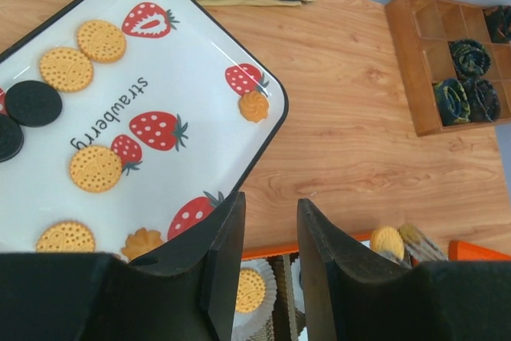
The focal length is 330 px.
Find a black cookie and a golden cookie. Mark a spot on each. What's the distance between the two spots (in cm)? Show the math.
Black cookie: at (34, 101), depth ≈ 31.7 cm
Golden cookie: at (65, 64), depth ≈ 33.7 cm
Offset in the image plane ≈ 4.5 cm
Depth offset = 33.7 − 31.7 = 2.0 cm
Straight-line distance = √(offset in the image plane² + depth offset²) = √(4.5² + 2.0²) = 4.9 cm
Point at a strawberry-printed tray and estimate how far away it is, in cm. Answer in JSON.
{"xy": [155, 110], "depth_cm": 38.2}
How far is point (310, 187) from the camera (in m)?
0.469
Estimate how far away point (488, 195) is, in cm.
68.0
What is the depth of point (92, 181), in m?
0.330
